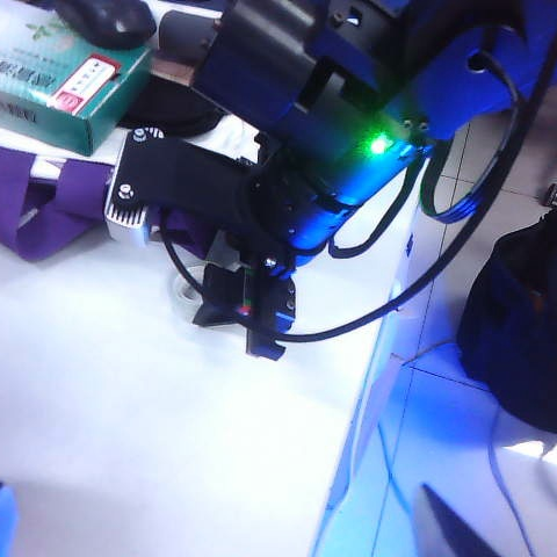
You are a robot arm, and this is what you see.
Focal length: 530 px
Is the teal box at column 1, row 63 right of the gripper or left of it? Left.
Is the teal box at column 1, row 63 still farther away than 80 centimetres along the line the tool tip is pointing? No.
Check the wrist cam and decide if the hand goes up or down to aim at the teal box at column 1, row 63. Up.
